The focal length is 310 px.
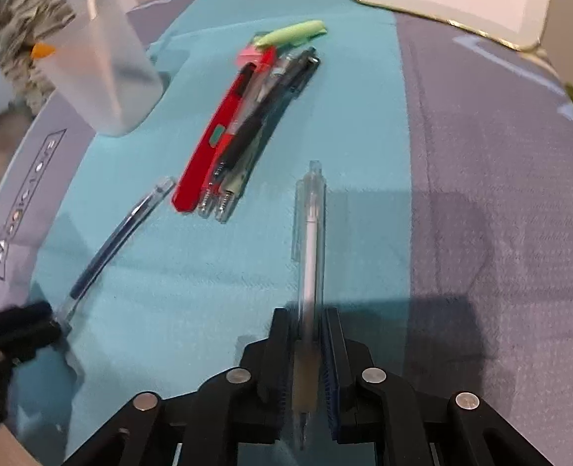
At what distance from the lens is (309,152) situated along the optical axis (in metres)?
0.167

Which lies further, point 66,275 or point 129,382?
point 66,275

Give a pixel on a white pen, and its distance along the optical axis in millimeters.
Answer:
(311,256), 134 millimeters

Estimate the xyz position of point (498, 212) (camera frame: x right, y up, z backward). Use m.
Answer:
(0.110, 0.011, -0.131)

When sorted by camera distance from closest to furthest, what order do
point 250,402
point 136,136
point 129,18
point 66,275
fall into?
point 250,402 → point 66,275 → point 136,136 → point 129,18

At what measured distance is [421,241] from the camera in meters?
0.134

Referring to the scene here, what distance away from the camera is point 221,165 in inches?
6.10

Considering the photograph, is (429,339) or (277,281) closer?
(429,339)

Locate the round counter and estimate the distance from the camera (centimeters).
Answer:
(507,197), 13.3 centimeters

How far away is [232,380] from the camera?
7.5cm

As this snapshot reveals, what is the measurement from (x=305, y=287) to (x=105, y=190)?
6.30 inches

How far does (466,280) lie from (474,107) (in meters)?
0.119

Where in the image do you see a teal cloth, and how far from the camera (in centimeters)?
[358,107], 17.5 centimeters

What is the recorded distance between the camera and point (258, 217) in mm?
156

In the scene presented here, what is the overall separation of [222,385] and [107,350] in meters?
0.111

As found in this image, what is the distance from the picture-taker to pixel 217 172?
155mm

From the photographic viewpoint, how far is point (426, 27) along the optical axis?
0.664ft

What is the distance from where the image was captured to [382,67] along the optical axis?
187 millimetres

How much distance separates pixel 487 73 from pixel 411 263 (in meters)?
0.169

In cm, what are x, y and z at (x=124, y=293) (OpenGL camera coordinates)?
(-9.2, -3.4, -15.3)
